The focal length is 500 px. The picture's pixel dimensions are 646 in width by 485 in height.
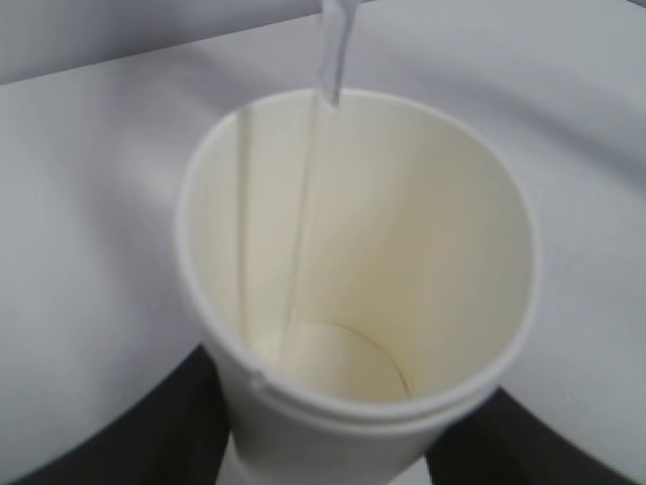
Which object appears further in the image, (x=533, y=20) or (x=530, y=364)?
(x=533, y=20)

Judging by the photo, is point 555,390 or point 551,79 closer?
point 555,390

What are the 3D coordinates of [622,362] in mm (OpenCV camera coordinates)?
(131, 60, 220)

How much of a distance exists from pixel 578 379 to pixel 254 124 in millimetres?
188

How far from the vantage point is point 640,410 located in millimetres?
203

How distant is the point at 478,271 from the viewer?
0.094 metres

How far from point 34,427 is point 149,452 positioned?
0.127 meters

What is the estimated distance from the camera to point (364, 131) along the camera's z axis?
0.339 ft

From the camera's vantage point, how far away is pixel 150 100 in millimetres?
323

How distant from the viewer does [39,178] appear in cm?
25.7

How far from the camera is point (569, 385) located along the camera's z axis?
0.208 m

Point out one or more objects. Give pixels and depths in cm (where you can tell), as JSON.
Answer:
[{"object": "cup", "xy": [363, 263], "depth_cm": 13.0}, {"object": "stream", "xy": [333, 60]}]

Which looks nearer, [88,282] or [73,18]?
[88,282]

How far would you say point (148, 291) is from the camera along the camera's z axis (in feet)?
0.705

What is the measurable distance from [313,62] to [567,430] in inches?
11.98

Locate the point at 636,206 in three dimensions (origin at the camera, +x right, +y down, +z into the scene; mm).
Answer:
(191, -12, 305)

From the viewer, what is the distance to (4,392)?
176 mm

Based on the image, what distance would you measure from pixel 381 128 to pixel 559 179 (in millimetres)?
256
